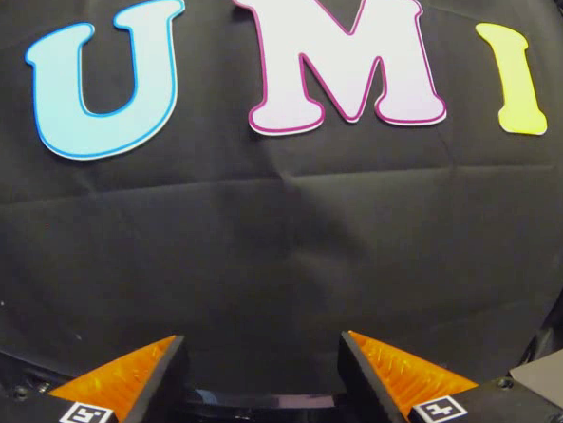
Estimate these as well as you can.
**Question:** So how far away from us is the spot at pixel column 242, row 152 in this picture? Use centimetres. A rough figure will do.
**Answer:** 46 centimetres

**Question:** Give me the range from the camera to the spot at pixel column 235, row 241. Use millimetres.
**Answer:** 495 millimetres

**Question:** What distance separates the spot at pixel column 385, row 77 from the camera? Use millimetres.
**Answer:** 456 millimetres

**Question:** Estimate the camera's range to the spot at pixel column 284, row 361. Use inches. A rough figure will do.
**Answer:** 22 inches

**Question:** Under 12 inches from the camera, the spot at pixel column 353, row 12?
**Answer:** no

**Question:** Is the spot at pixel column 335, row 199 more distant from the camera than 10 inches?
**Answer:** yes

